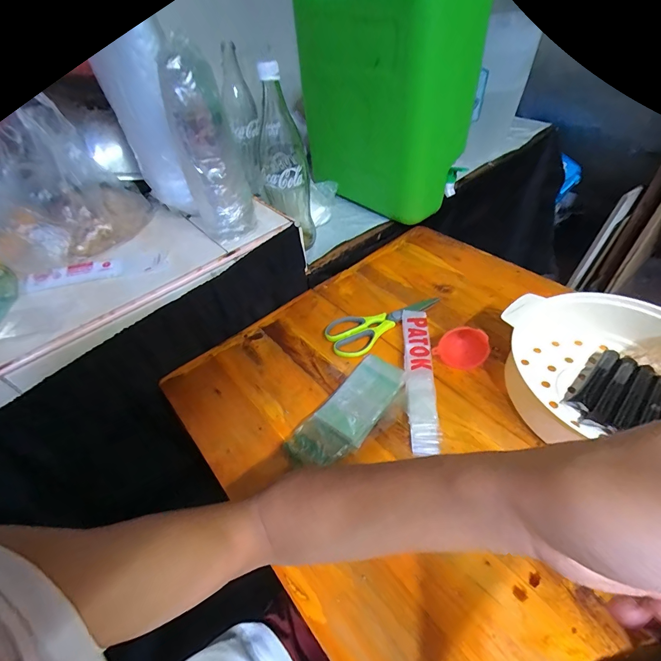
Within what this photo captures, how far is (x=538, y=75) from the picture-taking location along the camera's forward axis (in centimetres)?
112.6

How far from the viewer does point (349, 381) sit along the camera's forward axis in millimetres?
493

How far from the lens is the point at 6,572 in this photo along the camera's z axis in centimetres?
17.5

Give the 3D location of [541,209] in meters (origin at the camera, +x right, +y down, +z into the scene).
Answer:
(0.655, -0.377, 1.092)

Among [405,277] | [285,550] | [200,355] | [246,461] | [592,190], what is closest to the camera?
[285,550]

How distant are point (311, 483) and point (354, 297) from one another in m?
0.40

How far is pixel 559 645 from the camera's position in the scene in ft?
0.98

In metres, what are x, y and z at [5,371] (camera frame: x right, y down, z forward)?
(-0.358, 0.045, 0.388)

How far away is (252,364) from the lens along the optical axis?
542mm

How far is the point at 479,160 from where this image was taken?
2.817 feet

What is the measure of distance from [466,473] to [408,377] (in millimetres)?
322

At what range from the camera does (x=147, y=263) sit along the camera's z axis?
491 mm

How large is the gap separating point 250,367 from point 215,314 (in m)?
0.10

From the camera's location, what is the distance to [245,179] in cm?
50.4

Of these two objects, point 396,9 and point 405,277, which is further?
point 405,277

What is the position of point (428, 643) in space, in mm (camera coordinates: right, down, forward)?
(86, 275, 309)

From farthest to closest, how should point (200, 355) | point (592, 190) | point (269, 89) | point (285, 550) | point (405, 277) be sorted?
point (592, 190), point (405, 277), point (200, 355), point (269, 89), point (285, 550)

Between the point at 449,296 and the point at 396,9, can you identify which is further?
the point at 449,296

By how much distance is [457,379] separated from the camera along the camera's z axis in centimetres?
49.5

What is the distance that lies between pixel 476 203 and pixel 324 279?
0.52 meters

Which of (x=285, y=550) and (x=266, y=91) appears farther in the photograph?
(x=266, y=91)

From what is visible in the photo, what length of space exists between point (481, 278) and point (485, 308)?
0.243ft

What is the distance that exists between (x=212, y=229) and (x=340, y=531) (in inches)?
17.61
